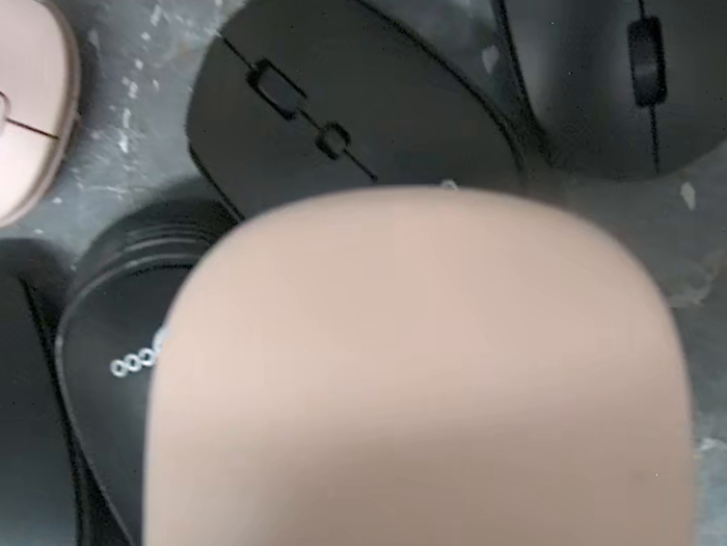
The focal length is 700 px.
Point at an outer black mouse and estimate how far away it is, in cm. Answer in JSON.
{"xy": [326, 102], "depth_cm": 15.7}
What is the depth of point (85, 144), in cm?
18.6
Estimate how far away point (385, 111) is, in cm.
15.4
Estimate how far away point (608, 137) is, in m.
0.157
